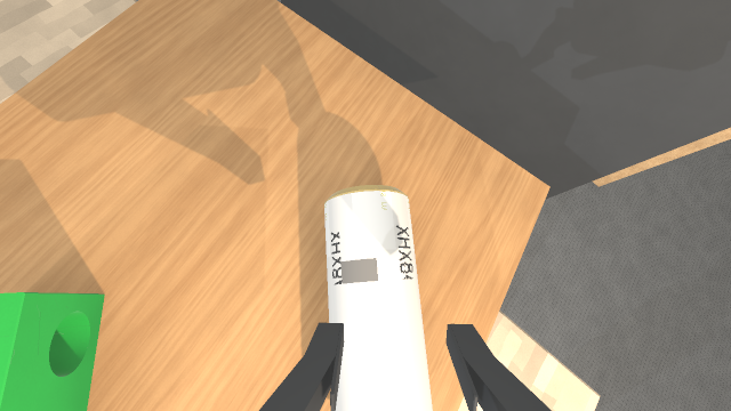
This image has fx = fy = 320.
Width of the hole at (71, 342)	2.9 cm
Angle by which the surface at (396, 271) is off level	17 degrees
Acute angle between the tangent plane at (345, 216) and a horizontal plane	41 degrees
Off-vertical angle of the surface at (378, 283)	83 degrees
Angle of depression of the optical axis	70 degrees
